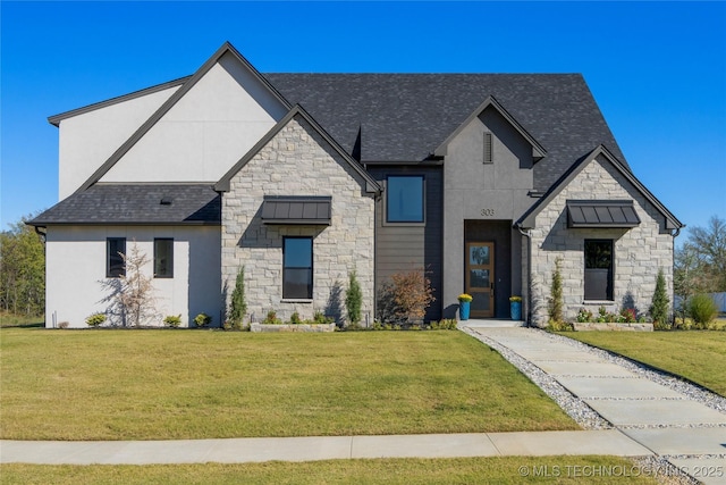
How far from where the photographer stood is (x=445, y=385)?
388 inches

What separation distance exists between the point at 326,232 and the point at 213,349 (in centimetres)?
586

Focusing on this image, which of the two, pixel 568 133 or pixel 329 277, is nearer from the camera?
pixel 329 277

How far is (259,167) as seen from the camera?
60.0ft

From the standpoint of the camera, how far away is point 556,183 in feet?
64.2

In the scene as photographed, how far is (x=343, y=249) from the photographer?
18203 millimetres

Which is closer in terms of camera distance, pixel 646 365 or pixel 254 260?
pixel 646 365

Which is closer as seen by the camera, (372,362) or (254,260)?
(372,362)

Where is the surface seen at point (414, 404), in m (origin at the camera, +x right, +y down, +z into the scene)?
(0.80, 2.53, 8.78)

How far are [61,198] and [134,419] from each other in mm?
16826

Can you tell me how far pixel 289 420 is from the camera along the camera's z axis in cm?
808

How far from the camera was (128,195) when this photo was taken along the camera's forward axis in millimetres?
20578

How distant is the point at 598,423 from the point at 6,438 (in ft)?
26.6

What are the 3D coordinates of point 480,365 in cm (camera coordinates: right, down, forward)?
(239, 250, 1148)

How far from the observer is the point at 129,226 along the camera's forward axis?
63.6 ft

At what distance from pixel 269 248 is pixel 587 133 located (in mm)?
13119

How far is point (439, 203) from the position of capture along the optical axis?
19625 mm

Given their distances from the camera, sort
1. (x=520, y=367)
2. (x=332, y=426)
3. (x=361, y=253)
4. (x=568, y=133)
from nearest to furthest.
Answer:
1. (x=332, y=426)
2. (x=520, y=367)
3. (x=361, y=253)
4. (x=568, y=133)

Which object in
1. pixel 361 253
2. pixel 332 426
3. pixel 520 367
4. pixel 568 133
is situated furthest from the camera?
pixel 568 133

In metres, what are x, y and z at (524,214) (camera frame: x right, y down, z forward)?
(5.59, -0.98, 19.50)

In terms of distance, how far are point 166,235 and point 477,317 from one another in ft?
37.1

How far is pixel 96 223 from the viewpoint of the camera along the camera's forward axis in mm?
19203

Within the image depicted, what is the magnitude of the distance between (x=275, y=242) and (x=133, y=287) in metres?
5.33
